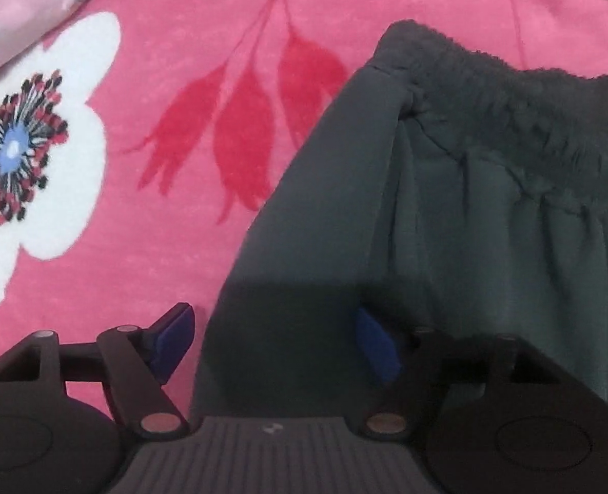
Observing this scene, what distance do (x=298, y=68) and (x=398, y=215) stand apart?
4.17 inches

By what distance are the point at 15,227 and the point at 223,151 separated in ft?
0.535

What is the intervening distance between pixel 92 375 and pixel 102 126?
18.7 centimetres

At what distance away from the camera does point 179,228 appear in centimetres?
18.4

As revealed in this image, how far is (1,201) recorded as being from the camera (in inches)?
8.72

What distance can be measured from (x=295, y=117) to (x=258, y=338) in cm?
11.1

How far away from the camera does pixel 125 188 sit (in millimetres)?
196

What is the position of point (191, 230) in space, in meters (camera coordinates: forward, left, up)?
(0.182, 0.055, 0.008)

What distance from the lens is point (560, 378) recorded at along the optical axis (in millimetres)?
68

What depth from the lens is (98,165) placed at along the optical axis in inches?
8.05

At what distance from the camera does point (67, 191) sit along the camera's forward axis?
0.207 meters

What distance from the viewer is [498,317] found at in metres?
0.118

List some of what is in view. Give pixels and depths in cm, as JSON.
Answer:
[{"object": "elastic waistband", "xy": [549, 111], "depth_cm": 11.9}, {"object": "pink floral blanket", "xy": [216, 8], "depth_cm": 20.9}]

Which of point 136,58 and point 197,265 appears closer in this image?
point 197,265

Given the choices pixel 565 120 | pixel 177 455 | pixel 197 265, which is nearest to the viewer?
pixel 177 455

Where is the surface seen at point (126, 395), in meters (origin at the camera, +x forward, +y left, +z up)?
(0.063, 0.032, -0.028)

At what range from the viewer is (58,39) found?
0.240m

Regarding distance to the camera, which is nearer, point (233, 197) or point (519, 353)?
point (519, 353)
